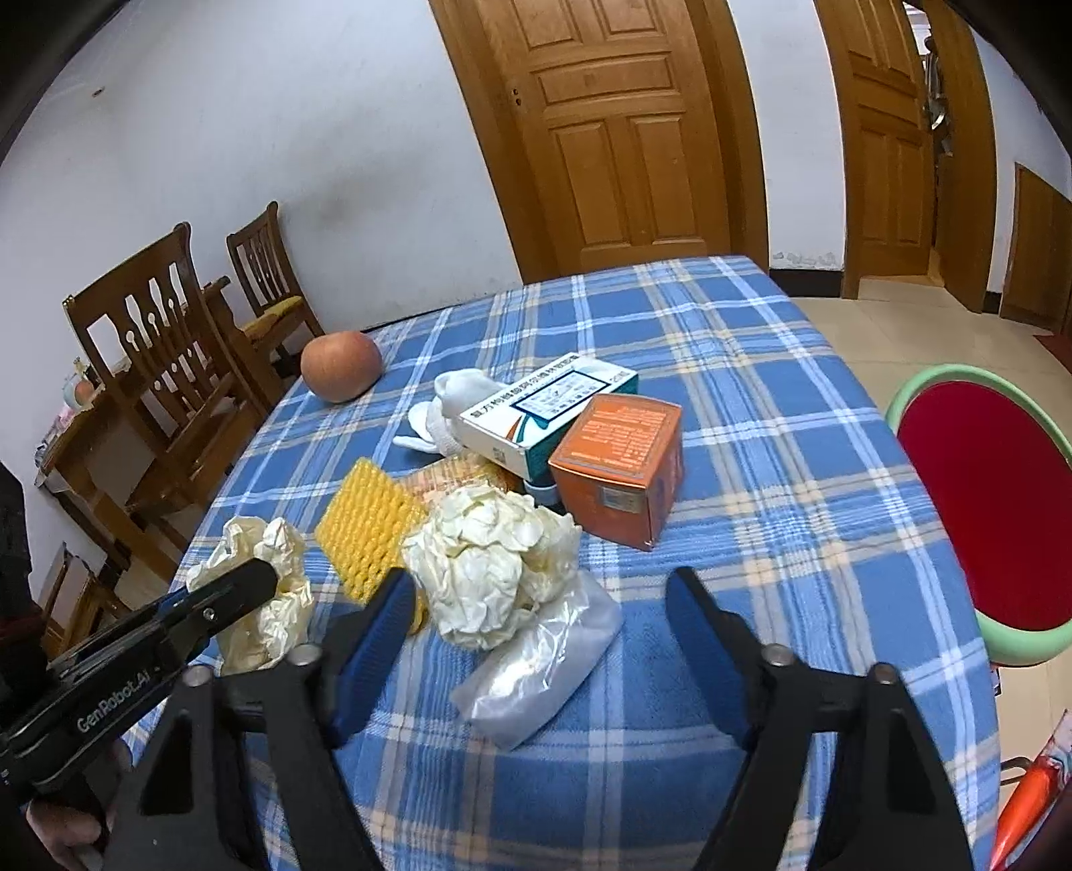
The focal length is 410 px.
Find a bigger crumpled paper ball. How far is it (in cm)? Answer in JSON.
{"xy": [490, 563], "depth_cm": 11.4}
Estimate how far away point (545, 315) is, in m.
0.360
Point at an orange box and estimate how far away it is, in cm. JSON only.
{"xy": [620, 459], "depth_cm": 15.8}
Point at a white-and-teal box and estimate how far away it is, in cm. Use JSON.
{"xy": [543, 416], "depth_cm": 19.1}
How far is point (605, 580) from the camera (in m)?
0.172
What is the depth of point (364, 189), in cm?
125.3
